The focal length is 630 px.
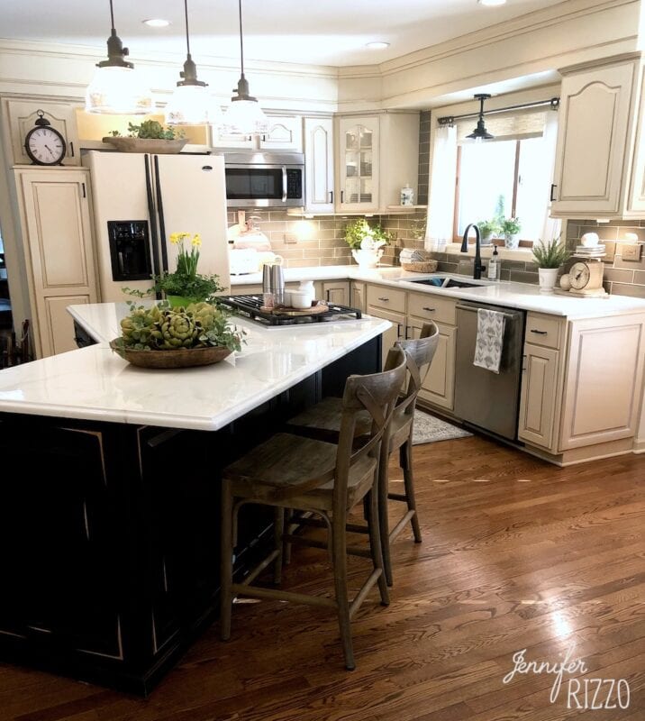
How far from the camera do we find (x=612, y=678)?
6.53 feet

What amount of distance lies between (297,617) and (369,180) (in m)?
4.04

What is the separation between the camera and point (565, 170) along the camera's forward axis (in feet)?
12.1

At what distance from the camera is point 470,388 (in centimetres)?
407

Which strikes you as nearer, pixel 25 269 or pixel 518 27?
pixel 518 27

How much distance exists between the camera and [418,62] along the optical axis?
15.7ft

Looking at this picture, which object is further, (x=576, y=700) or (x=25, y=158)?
(x=25, y=158)

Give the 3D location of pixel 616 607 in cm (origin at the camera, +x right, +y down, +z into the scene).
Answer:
(109, 92, 234)

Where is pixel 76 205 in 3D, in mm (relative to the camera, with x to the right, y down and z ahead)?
(-1729, -1091, 4418)

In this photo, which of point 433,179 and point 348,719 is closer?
point 348,719

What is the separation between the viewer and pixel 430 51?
462 centimetres

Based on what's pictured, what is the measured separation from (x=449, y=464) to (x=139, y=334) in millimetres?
2152

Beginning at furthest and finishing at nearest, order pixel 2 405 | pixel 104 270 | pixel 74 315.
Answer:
pixel 104 270, pixel 74 315, pixel 2 405

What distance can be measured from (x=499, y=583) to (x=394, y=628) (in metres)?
0.52

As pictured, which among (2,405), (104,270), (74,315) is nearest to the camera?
(2,405)

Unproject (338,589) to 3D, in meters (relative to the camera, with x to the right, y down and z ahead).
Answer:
(0.05, 0.73, 2.00)

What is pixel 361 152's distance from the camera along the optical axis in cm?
541

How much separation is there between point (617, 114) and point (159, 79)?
3.22 m

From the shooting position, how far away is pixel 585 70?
3512mm

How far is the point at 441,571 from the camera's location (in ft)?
8.47

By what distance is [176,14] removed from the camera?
12.5 ft

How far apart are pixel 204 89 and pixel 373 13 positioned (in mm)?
1632

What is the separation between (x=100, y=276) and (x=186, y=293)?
2.07 meters
